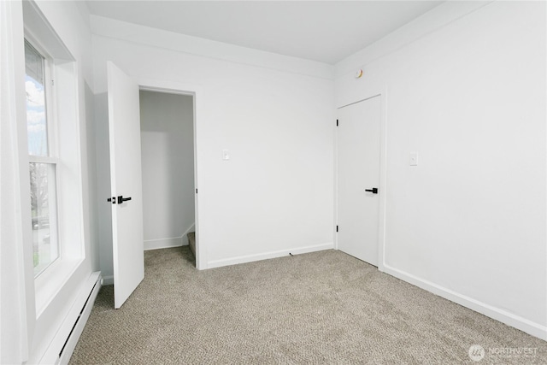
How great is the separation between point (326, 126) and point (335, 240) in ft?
5.15

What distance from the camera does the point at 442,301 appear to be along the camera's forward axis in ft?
6.97

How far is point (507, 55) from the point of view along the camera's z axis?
5.84 ft

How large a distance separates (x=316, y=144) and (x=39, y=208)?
9.19 feet

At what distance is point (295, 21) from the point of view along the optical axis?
2.43 metres

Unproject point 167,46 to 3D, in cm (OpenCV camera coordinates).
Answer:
(-108, -138, 260)

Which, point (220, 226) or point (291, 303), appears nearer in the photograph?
point (291, 303)

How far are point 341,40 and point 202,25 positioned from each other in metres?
1.46

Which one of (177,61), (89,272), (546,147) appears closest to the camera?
(546,147)

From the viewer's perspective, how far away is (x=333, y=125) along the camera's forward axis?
3.46 meters

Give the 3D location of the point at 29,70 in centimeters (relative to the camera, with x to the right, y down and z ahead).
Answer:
(-145, -67, 152)

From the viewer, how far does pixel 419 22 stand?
233cm

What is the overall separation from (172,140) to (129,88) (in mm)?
1454

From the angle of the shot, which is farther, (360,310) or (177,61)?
(177,61)

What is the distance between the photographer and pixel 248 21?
8.00 ft

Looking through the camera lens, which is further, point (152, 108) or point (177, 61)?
point (152, 108)

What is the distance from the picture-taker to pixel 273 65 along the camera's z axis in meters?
3.10

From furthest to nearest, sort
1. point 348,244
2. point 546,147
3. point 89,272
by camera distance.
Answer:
point 348,244 > point 89,272 > point 546,147

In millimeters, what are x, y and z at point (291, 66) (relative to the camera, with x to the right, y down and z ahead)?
(219, -1456, 3197)

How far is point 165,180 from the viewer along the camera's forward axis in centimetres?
370

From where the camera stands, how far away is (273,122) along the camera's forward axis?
3.13m

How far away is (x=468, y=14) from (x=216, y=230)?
9.76ft

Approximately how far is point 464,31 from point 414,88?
1.71 ft
